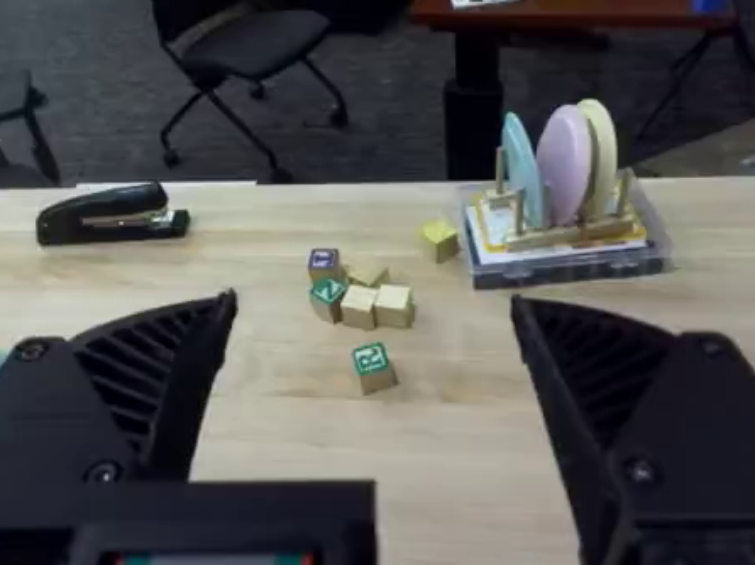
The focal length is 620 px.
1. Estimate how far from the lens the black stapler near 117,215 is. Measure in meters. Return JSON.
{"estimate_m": 0.733}
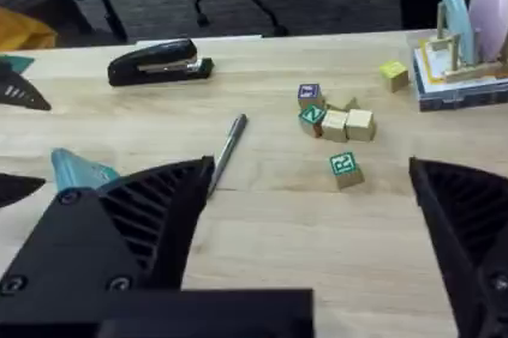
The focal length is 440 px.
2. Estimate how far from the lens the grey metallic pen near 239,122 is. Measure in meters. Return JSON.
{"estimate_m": 0.640}
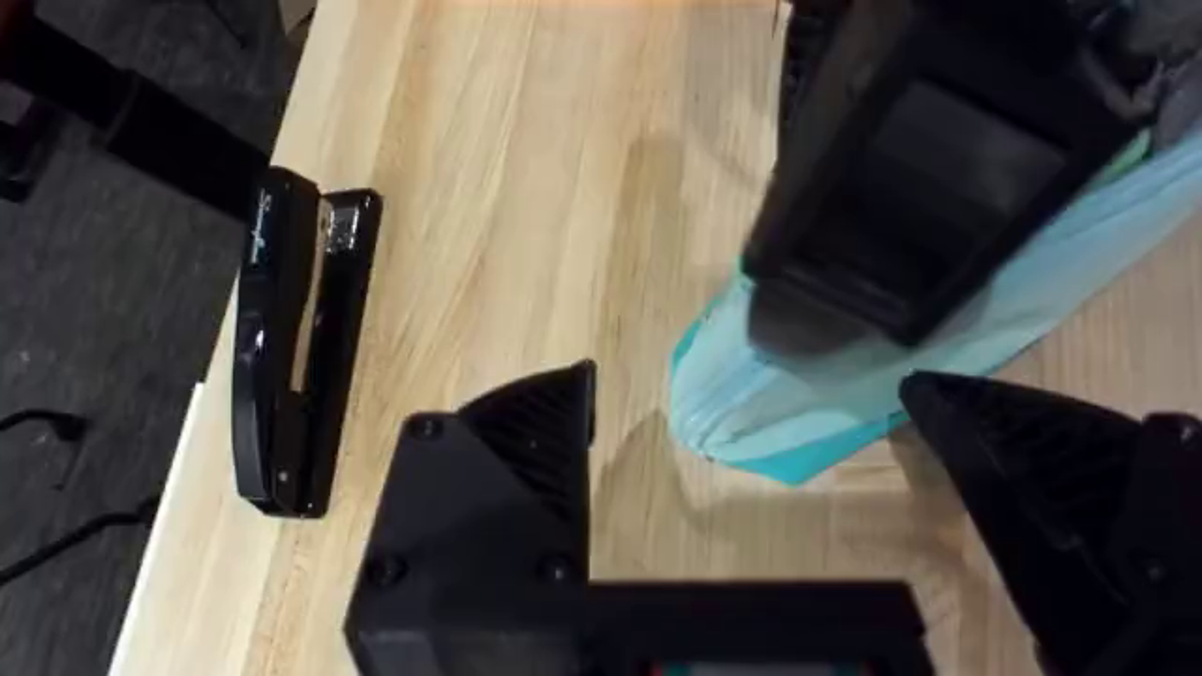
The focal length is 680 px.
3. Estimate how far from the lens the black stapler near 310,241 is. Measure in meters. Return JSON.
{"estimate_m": 0.361}
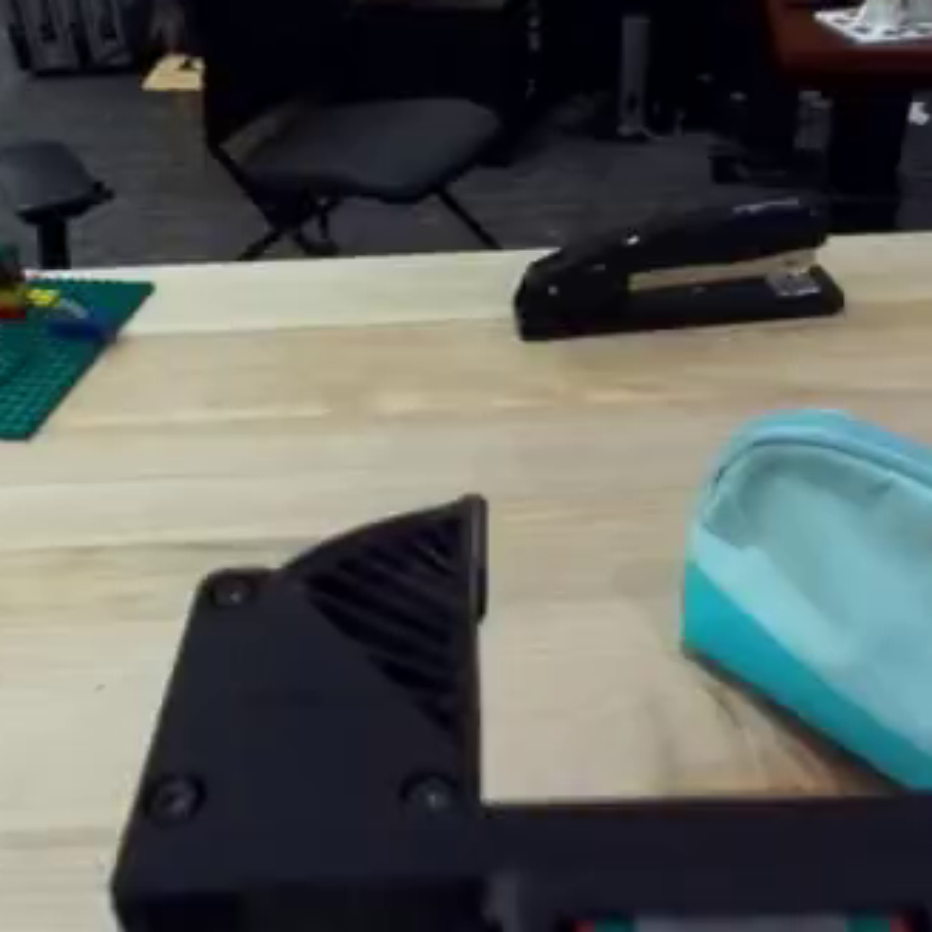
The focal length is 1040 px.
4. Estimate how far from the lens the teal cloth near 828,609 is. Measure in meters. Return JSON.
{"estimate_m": 0.338}
